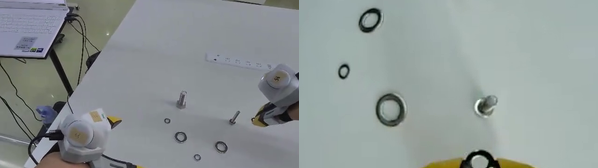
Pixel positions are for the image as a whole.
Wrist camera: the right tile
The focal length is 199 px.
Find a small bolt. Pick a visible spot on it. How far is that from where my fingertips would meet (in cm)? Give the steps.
Where the fingertips would meet: pixel (477, 164), depth ≈ 12.5 cm
Small bolt: pixel (488, 104), depth ≈ 19.7 cm
Ahead = object depth − fingertip depth = 19.7 − 12.5 = 7.2 cm
Right of the fingertips ≈ 1.3 cm
Down from the fingertips ≈ -3.1 cm
Total distance = √(ahead² + right² + down²) = √(7.2² + 1.3² + (-3.1)²) = 7.9 cm
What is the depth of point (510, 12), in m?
0.233
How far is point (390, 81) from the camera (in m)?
0.204
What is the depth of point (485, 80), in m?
0.209
